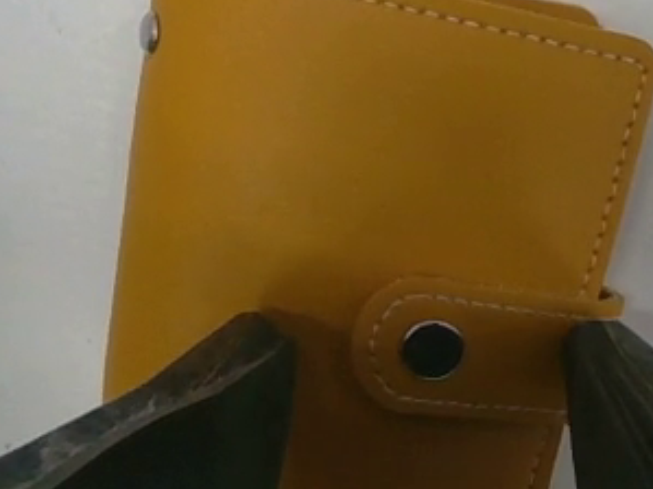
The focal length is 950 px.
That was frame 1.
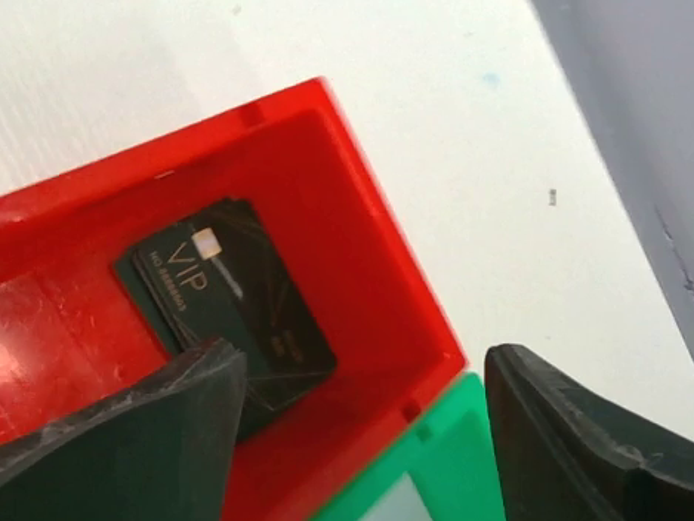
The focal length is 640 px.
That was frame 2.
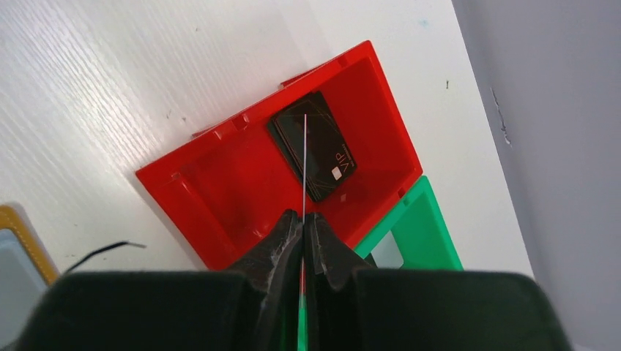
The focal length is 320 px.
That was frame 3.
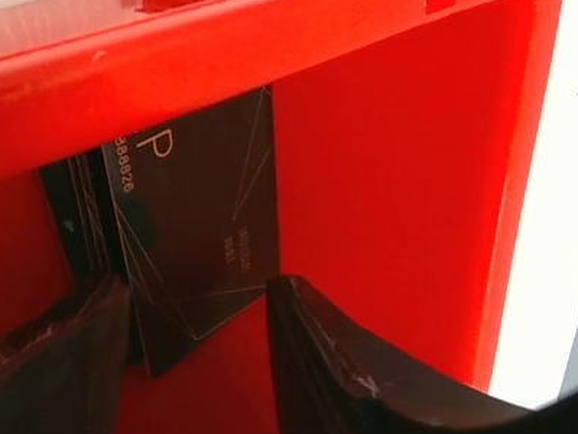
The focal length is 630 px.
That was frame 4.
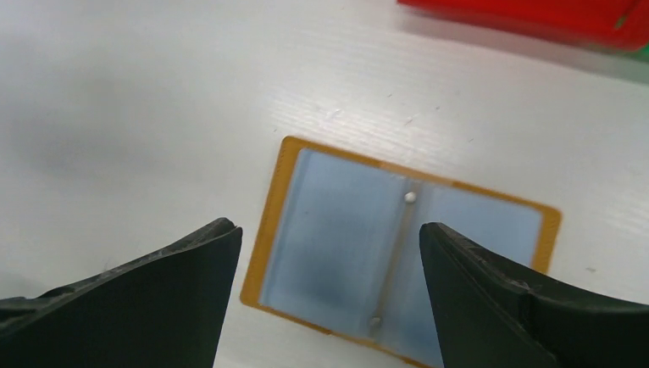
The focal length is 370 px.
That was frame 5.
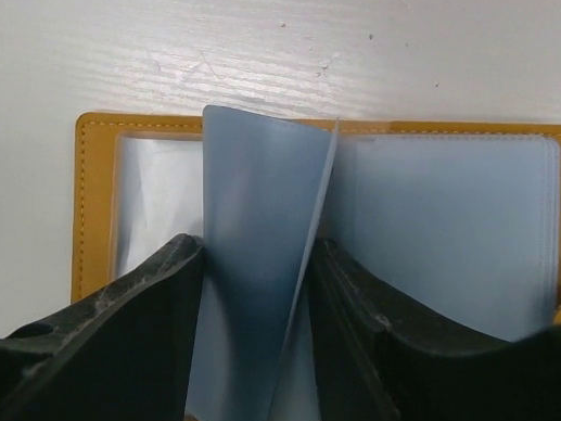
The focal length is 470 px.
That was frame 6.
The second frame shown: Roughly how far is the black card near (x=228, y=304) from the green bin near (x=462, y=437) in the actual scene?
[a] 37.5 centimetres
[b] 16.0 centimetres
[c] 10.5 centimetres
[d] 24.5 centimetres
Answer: c
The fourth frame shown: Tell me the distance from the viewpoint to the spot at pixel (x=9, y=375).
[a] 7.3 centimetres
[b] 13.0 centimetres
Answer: a
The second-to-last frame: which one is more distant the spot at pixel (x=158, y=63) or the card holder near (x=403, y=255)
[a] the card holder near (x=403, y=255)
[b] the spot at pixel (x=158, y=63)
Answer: b
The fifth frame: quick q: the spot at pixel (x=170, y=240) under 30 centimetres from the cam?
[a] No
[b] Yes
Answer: b
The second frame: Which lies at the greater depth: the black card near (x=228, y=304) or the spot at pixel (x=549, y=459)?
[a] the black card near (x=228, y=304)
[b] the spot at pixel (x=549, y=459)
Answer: a
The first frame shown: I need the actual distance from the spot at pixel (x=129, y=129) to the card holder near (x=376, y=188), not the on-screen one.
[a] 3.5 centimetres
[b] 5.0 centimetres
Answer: b
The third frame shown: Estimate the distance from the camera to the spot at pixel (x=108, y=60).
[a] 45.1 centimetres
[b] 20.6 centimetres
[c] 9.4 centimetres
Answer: b
